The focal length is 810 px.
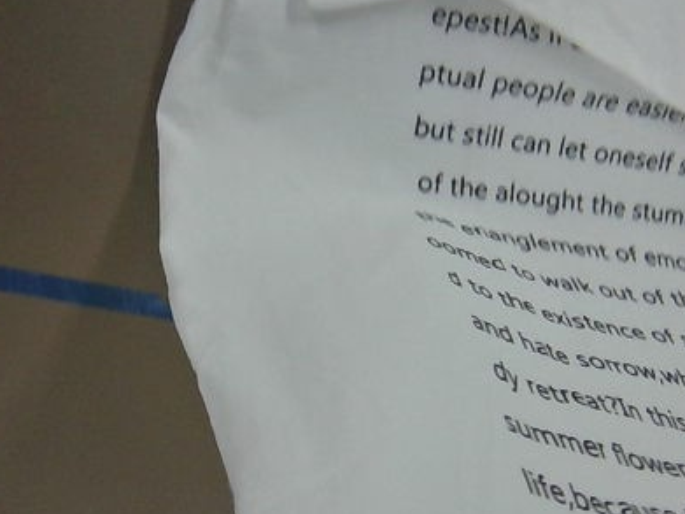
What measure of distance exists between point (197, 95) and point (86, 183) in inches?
2.19

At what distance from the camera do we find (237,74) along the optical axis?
12.52 inches

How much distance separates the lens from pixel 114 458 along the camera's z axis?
330mm

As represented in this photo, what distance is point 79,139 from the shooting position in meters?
0.31

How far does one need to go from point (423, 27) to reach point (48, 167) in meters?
0.15

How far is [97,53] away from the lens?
31.1 cm

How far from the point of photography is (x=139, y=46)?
1.028ft

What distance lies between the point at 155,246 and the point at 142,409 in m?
0.07

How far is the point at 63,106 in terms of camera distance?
1.018ft

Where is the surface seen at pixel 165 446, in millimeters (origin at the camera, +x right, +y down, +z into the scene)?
(-75, 80, 336)

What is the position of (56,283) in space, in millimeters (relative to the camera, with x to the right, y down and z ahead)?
(-114, 10, 317)

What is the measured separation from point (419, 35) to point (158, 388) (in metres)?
0.17

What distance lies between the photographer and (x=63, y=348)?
0.32m

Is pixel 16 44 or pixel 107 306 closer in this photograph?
pixel 16 44

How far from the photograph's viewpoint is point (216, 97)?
31.8 cm

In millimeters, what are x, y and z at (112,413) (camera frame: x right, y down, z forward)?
(-95, 65, 329)

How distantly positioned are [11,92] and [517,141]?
19.3 cm

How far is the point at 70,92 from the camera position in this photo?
0.31 meters

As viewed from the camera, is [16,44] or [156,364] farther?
[156,364]

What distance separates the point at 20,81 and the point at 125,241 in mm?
72
